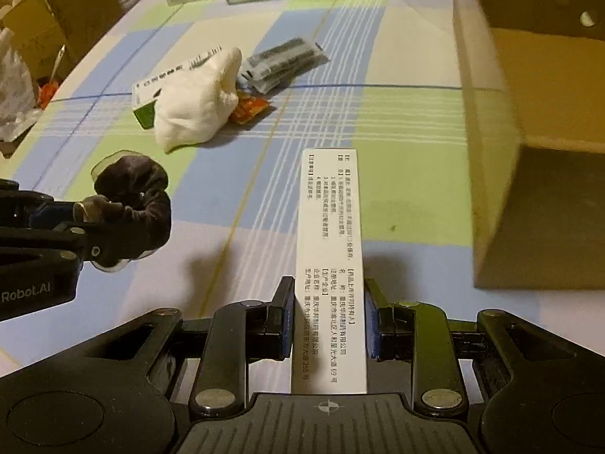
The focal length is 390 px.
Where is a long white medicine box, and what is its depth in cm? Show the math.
Pixel: (329, 266)
Opposite edges: (296, 271), (363, 271)
Apparent size = 363 - 296 = 67 px
Physical size ≈ 2.3 cm
Distance = focal length × physical size / apparent size = 390 × 2.3 / 67 = 13.4 cm
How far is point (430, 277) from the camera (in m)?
0.242
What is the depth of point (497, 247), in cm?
19.0
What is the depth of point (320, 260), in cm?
13.4
